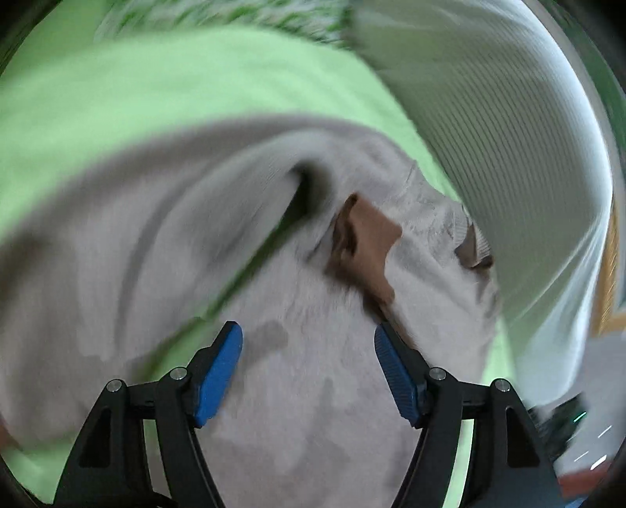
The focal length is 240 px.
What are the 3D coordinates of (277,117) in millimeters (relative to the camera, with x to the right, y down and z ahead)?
(-30, -130, 188)

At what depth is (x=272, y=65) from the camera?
0.626 ft

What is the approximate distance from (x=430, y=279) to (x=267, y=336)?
21.6 centimetres

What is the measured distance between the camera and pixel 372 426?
180 millimetres

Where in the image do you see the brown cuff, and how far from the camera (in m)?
(363,242), 0.190 m

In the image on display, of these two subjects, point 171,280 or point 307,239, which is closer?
point 171,280

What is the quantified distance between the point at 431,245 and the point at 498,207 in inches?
7.09

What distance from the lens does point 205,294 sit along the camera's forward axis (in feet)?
0.43

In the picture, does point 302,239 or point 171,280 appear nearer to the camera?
point 171,280

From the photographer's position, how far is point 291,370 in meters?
0.14

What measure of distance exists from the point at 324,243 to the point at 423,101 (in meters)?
0.29

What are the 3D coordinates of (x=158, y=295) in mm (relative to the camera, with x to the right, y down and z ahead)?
(-84, 19, 113)

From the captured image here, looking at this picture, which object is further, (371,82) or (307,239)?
(371,82)

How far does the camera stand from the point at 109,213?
3.93 inches

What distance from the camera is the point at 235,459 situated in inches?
4.19

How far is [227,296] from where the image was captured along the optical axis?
0.14 metres

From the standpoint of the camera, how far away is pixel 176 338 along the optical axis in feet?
0.38

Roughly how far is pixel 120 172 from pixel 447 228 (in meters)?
0.33
